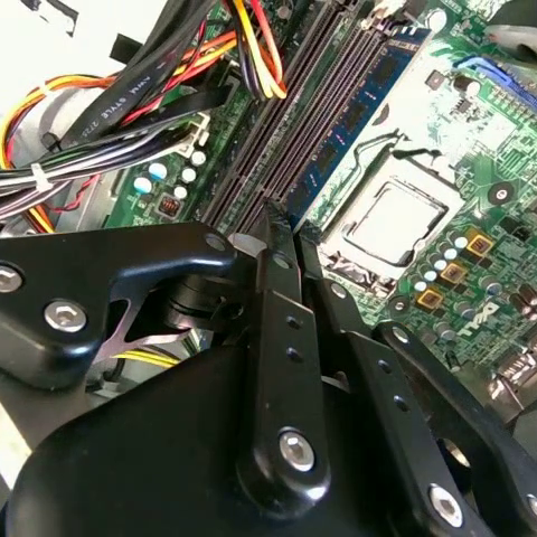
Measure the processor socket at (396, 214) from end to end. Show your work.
Real size: about 5.5 cm
Endpoints: (360, 266), (428, 169)
Size in the image = sqrt((428 - 360)^2 + (266 - 169)^2) = 118 px
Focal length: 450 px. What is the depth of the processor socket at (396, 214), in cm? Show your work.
Distance = focal length * real size / size in the image = 450 * 5.5 / 118 = 21.0 cm
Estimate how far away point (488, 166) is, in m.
0.198
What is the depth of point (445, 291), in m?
0.235
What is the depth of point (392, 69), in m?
0.151
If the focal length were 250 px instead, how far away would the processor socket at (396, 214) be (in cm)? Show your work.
Distance = focal length * real size / size in the image = 250 * 5.5 / 118 = 11.7 cm
